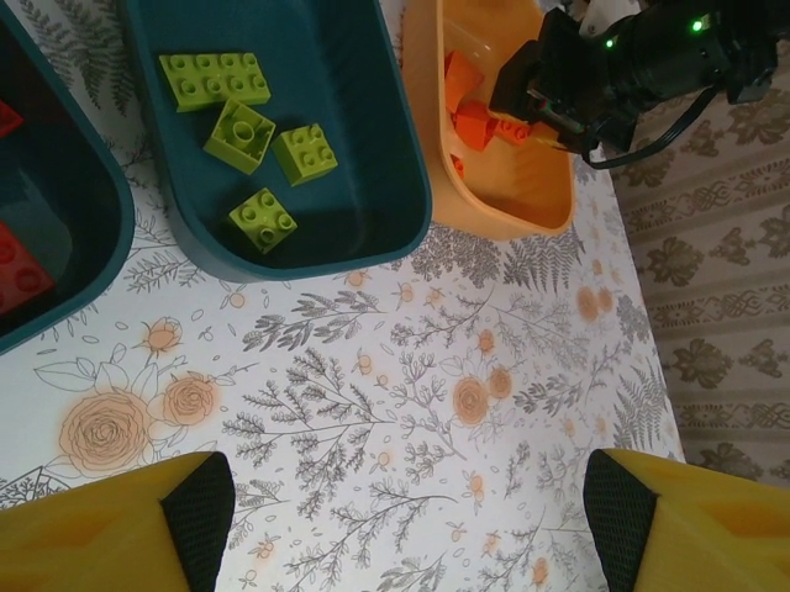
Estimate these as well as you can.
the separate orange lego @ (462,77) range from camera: 42.5 centimetres
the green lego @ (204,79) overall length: 5.9 centimetres
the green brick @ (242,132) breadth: 3.2 centimetres
